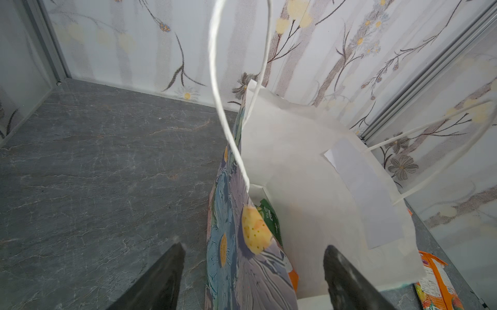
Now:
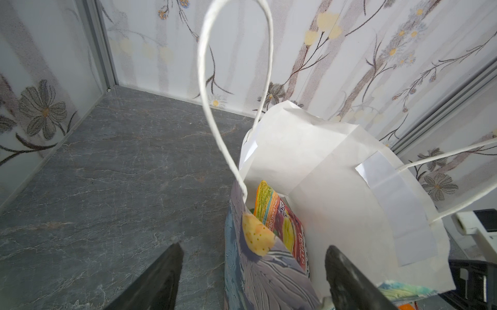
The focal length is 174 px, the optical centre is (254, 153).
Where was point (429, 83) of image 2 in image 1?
[392, 72]
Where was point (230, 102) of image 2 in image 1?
[203, 94]
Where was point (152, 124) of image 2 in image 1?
[114, 121]
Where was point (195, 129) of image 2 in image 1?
[165, 124]
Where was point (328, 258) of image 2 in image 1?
on the gripper
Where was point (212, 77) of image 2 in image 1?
[181, 68]
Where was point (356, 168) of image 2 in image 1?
[325, 154]
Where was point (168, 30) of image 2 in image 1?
[126, 15]
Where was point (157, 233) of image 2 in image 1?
[126, 239]
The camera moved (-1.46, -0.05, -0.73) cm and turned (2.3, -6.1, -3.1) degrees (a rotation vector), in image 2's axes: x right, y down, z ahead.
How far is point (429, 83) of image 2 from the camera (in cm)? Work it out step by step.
Match in image 1: (392, 72)
Lens distortion: small
Without the rotation = (392, 72) rotated by (-2.3, 6.1, 3.1) degrees = (427, 81)
Parallax in x = 427 − 429 = -2 px, too small to triangulate
Depth ≈ 63.2 cm
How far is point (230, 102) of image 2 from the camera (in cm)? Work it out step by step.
Match in image 1: (203, 94)
Lens distortion: small
Without the rotation = (203, 94) rotated by (-2.3, 6.1, 3.1) degrees = (226, 101)
Parallax in x = 226 − 230 = -4 px, too small to triangulate
Depth ≈ 62.3 cm
